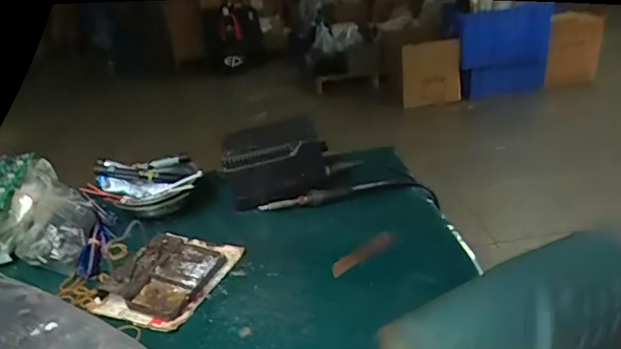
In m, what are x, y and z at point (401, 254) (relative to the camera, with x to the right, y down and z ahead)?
(0.113, 0.100, 0.620)

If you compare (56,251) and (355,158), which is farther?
(355,158)

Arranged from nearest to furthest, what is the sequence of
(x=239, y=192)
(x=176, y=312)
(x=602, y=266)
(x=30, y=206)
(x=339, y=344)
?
(x=602, y=266), (x=339, y=344), (x=176, y=312), (x=30, y=206), (x=239, y=192)

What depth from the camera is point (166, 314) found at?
525 mm

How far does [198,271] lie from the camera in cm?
58.3

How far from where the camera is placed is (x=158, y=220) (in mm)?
709

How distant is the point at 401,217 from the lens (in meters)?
0.67

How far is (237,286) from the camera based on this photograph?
0.57 m

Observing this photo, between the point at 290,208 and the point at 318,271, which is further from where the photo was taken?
the point at 290,208

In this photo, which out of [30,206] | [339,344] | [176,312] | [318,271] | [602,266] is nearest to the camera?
[602,266]

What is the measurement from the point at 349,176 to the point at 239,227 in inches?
6.95

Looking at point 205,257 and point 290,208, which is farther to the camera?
point 290,208

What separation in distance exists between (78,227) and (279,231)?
0.26 meters

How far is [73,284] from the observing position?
0.60 metres

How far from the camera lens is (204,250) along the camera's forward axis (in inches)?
24.55

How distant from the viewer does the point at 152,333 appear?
51.5 cm

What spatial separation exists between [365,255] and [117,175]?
38.0cm

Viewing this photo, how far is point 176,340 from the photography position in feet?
1.66

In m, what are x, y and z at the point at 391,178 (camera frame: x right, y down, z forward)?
(0.120, 0.006, 0.734)

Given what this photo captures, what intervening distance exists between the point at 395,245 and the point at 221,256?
0.22 metres

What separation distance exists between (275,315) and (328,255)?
127 millimetres

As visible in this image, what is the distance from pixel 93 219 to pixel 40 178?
0.365 ft

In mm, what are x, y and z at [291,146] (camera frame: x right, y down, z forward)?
(-27, -39, 710)
